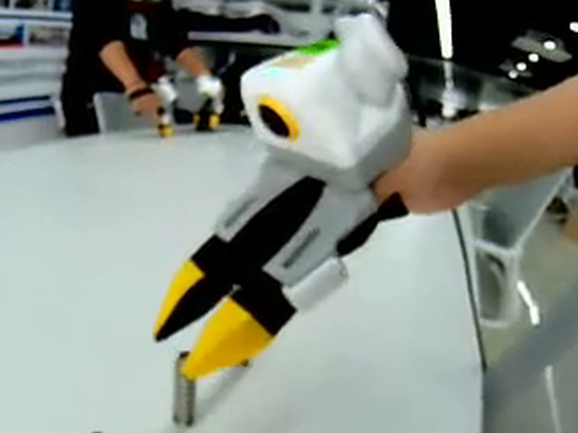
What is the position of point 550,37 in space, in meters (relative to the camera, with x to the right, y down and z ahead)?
(3.248, -2.292, 4.167)

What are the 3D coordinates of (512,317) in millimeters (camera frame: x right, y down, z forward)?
(665, 267, 1100)

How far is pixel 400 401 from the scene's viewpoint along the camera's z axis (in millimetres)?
320

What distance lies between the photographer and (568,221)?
13.177ft

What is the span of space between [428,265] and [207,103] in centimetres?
119.1

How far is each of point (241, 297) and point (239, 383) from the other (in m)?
0.135

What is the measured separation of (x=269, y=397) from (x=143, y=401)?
9.6cm

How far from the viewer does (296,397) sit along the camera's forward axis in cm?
30.6

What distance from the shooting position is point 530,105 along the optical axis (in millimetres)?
248

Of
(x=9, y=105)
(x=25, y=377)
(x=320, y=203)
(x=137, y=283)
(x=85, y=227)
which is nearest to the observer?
(x=320, y=203)

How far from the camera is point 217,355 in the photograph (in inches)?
7.97

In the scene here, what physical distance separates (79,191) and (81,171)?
16.3 centimetres

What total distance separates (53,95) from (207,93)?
4.488 feet

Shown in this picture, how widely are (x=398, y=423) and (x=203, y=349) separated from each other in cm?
18.4

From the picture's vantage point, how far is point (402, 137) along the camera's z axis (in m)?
0.218

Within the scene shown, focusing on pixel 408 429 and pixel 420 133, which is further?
pixel 408 429

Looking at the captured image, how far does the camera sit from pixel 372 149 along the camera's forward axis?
20.3 cm

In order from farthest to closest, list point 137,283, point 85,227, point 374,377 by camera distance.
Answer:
1. point 85,227
2. point 137,283
3. point 374,377

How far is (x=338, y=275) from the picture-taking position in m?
0.213

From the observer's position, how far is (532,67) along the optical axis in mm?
4445

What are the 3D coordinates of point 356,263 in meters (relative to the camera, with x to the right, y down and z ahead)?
(0.094, 0.063, 0.583)

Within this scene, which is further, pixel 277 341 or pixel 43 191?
pixel 43 191

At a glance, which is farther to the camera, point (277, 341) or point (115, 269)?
point (115, 269)
